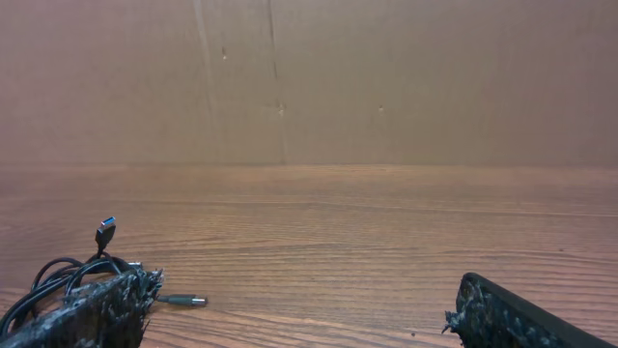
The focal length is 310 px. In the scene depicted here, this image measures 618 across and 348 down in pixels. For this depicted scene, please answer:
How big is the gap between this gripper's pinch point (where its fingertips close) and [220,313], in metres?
0.264

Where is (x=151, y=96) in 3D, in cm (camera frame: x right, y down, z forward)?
(-32.5, -15.9, 65.3)

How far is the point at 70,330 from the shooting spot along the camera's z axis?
0.204 feet

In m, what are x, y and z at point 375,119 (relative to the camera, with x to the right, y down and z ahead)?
(0.129, -0.099, 0.587)

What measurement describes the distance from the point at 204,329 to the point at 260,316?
55mm

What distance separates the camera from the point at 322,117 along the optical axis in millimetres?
605

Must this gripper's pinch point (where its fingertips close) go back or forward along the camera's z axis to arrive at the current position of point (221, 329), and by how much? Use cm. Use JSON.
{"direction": "forward", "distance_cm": 20.7}

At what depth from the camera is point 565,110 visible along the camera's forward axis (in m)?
0.524

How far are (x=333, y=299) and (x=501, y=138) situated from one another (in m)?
0.444

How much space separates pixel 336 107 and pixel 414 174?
0.190m

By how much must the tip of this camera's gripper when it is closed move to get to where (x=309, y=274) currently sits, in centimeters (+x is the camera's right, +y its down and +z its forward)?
(0.4, 8.2, 26.5)

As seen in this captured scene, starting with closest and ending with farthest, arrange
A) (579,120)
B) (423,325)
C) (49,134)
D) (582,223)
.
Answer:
(423,325), (582,223), (579,120), (49,134)

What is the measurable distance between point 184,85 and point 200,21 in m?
0.127

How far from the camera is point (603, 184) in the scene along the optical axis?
489mm

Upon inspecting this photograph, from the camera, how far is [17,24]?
25.33 inches

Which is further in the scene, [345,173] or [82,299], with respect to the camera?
[345,173]

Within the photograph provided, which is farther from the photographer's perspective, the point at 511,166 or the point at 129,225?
the point at 511,166

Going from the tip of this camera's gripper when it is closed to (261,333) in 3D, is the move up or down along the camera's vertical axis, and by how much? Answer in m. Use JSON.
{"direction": "down", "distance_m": 0.117}

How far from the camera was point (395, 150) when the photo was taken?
60.4 cm

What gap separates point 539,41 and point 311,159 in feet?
1.411

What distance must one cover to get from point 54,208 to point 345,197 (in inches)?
20.46

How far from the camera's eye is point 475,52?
1.685 ft

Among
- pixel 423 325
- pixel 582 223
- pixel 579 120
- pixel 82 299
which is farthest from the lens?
pixel 579 120

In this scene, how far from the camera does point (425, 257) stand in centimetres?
36.8

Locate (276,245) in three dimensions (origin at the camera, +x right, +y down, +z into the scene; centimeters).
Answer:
(-3.9, 9.6, 41.4)

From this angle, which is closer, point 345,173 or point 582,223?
point 582,223

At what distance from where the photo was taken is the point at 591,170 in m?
0.532
